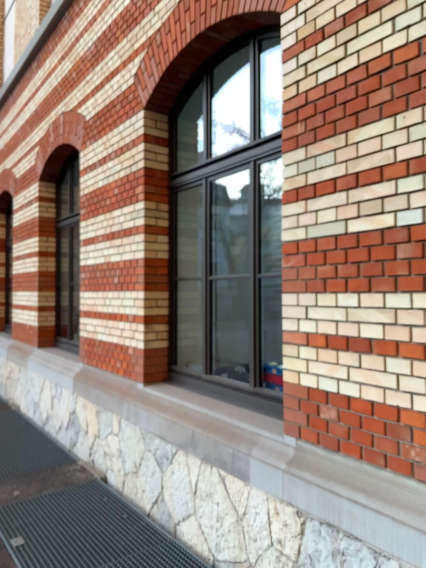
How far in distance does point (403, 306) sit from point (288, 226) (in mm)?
819

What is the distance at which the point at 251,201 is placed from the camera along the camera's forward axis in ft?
10.7

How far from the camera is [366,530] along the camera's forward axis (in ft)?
6.70

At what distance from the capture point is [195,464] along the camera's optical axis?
10.4 ft

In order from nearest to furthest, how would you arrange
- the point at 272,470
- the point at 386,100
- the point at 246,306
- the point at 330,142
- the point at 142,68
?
the point at 386,100 → the point at 330,142 → the point at 272,470 → the point at 246,306 → the point at 142,68

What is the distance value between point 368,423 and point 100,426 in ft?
9.70

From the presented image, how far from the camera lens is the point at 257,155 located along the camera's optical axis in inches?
127

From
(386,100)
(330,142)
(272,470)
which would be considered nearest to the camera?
(386,100)

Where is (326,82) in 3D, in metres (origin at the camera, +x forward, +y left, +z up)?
(2.38, -0.57, 0.99)

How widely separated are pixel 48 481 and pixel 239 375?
6.78ft

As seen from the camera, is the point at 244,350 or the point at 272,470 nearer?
the point at 272,470

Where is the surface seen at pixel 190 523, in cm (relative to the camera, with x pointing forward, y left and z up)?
(317, 14, -165)

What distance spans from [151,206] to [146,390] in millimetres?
1576

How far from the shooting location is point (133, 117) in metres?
4.36

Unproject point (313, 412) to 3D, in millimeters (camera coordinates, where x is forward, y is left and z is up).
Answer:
(2441, -520, -697)

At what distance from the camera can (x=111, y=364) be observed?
458 cm

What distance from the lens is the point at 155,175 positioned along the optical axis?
13.6 feet

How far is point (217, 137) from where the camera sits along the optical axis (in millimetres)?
3990

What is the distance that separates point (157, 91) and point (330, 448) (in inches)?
120

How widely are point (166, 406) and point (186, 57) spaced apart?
265 cm

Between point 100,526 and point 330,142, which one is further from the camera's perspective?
point 100,526

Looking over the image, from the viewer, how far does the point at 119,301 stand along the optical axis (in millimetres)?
4438

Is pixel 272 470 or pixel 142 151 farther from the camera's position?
pixel 142 151
